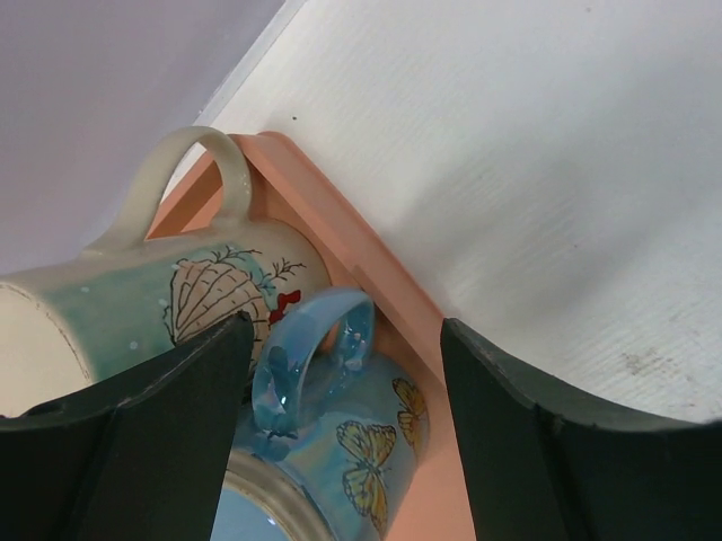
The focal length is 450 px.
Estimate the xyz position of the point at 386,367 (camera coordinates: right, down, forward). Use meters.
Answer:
(0.014, 0.047, 0.229)

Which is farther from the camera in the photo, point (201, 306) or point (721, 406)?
point (721, 406)

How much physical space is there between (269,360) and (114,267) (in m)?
0.063

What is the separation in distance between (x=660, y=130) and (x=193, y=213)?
0.823ft

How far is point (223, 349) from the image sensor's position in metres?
0.123

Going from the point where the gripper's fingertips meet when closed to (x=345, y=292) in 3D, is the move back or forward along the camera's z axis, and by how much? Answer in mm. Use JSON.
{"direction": "forward", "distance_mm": 43}

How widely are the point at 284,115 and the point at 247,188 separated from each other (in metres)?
0.055

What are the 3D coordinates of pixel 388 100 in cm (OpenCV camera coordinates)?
(1.6, -9.3, 23.5)

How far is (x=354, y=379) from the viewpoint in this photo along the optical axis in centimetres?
21.0

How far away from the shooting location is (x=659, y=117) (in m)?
0.192

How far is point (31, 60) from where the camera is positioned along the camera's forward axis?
20.6 centimetres

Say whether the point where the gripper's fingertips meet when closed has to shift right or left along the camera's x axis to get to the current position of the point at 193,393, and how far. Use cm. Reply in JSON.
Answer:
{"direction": "left", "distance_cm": 3.3}

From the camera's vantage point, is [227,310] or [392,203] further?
[392,203]

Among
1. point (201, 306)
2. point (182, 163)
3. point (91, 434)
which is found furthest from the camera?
point (182, 163)

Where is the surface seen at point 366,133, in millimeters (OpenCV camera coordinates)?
(4, -78, 242)

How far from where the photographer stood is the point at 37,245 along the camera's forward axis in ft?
1.036

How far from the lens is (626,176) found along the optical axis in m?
0.200

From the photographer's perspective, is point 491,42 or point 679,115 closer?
point 679,115

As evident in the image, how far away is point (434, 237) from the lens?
9.36 inches

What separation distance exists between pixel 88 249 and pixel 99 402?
10.4 centimetres

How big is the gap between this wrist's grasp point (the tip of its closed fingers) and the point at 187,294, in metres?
0.061

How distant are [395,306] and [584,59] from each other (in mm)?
142

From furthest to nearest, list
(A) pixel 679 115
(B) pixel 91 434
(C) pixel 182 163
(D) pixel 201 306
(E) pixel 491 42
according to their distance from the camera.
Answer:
(C) pixel 182 163, (E) pixel 491 42, (A) pixel 679 115, (D) pixel 201 306, (B) pixel 91 434

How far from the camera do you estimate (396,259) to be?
0.802ft

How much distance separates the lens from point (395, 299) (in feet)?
0.722

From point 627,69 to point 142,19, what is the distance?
23.4 centimetres

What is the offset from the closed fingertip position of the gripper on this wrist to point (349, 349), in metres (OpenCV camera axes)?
(0.000, 0.019, 0.068)
